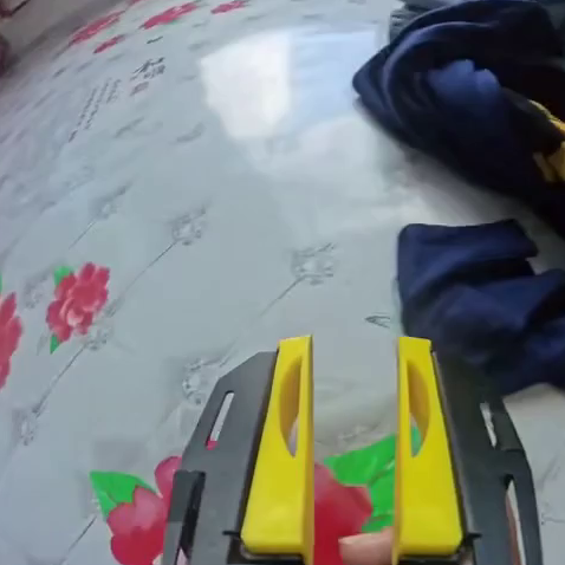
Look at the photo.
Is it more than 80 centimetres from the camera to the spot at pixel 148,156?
no
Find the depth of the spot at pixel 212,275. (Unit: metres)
Approximately 0.270 metres.
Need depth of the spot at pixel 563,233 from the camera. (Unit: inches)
It's roughly 8.6 inches from the lens.
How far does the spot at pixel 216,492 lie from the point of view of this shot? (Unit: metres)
0.063 metres.
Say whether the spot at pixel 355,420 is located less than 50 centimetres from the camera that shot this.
yes
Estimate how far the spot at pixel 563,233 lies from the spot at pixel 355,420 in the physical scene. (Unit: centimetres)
My estimate is 23.5 centimetres.
